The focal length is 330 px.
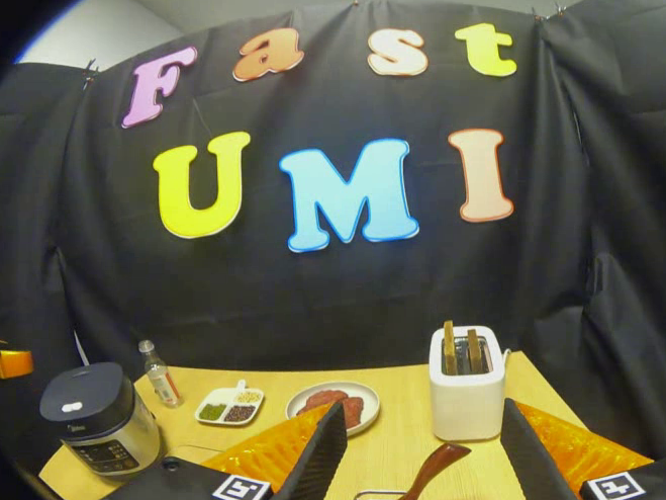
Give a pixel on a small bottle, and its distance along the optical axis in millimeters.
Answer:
(158, 372), 664 millimeters

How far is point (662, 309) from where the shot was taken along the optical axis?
494 mm

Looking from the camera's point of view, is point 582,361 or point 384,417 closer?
point 384,417

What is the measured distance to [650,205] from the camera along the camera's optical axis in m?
0.534

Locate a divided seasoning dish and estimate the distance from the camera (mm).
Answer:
(230,405), 667 mm

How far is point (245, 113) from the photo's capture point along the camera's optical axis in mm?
873

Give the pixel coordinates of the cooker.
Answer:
(99, 416)

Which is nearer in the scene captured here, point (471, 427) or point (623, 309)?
point (471, 427)

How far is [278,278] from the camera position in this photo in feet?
2.962

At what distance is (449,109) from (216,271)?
2.804 feet

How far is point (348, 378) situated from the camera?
75.8 cm

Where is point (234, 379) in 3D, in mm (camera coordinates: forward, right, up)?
(838, -305, -401)

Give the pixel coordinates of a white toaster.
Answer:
[466,383]

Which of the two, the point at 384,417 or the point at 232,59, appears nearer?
the point at 384,417

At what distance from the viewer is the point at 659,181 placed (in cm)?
49.2

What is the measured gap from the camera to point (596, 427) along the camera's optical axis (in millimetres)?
593

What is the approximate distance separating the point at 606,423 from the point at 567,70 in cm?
134.9

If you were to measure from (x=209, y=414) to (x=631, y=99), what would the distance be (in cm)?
144.5

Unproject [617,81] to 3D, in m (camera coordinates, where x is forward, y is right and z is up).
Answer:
(0.540, 0.759, 0.608)

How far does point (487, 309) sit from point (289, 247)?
60.5 cm

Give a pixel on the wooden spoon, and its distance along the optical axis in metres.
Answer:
(415, 494), 0.242 metres

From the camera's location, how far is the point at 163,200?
91.7cm
